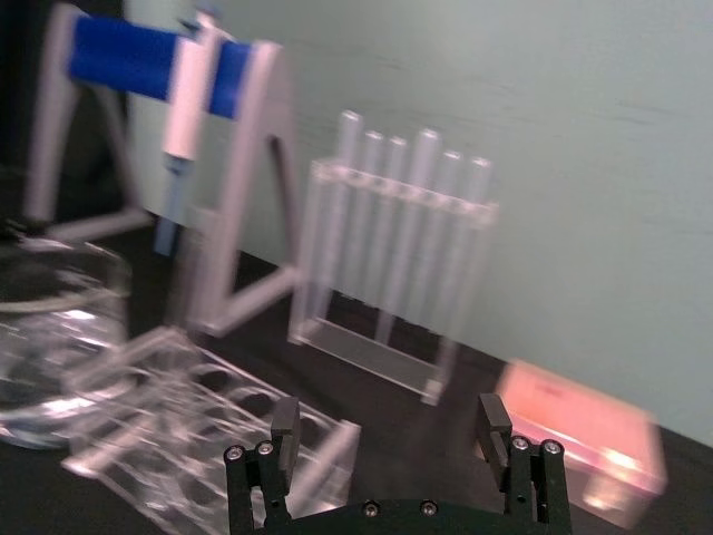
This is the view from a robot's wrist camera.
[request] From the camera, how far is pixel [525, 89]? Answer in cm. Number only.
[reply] 65.7
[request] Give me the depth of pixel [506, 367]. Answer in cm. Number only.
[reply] 45.9
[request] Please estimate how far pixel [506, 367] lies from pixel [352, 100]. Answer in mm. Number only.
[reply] 557
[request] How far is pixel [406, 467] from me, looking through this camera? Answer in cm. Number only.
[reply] 34.2
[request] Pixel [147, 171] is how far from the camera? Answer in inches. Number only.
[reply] 43.6
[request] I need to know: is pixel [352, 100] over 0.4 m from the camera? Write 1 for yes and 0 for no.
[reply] 1
